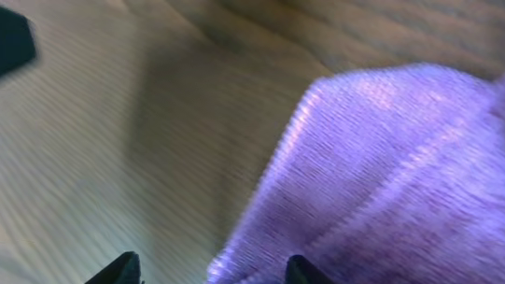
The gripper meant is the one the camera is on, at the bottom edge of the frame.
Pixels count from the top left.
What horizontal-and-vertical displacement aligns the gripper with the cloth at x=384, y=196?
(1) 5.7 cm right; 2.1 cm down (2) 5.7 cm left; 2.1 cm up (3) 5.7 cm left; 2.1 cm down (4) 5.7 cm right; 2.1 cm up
(4) 5.7 cm right; 2.1 cm up
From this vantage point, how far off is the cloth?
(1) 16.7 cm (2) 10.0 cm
(2) 10.0 cm
